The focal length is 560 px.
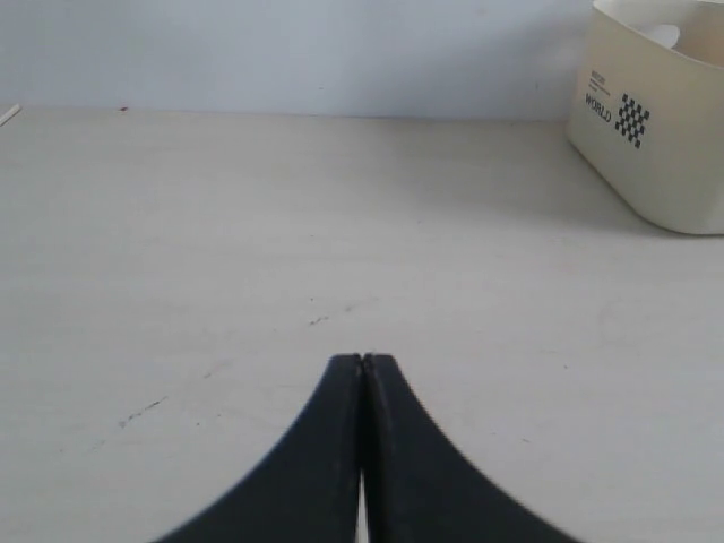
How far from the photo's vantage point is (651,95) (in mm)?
470

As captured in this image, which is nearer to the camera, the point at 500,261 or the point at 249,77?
the point at 500,261

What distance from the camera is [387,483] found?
2.84 inches

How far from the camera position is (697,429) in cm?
32.3

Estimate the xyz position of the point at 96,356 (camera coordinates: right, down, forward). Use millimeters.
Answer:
(-164, 69, 350)

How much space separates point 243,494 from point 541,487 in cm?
26.4

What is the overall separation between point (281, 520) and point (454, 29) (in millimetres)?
627

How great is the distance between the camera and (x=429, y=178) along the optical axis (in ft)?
1.826

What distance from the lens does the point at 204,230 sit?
467 mm

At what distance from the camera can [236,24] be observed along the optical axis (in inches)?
23.82

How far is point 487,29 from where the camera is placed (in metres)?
0.619

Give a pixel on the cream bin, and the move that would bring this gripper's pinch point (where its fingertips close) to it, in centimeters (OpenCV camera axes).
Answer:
(663,135), offset (24.7, -12.3, 34.2)

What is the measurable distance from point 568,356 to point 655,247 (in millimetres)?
171

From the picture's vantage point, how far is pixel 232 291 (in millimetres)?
406

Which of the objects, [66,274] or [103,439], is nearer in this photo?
[103,439]

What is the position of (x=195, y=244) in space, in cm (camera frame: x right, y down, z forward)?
(-13.3, -0.1, 45.0)

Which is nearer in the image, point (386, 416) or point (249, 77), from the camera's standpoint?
point (386, 416)

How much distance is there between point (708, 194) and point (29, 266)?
0.533m
